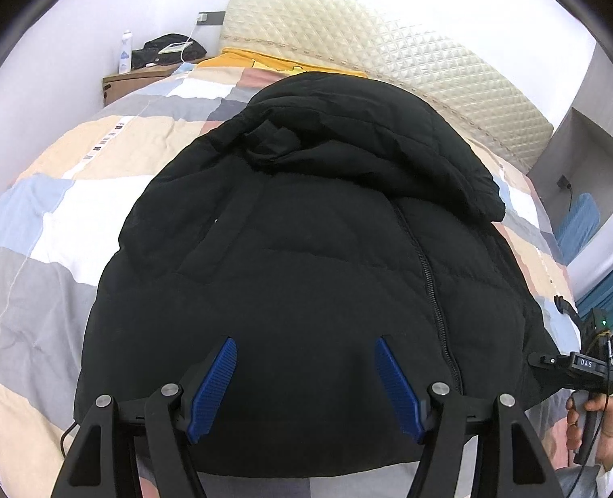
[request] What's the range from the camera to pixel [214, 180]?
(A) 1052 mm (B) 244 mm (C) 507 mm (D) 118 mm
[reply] B
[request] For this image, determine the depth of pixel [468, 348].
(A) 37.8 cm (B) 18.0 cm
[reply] B
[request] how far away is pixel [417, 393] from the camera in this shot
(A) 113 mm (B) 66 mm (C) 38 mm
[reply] B
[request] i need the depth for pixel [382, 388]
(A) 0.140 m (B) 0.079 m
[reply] A
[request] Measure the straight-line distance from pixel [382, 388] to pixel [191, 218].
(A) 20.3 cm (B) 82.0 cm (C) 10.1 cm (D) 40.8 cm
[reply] A
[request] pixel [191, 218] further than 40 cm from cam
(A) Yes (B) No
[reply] B
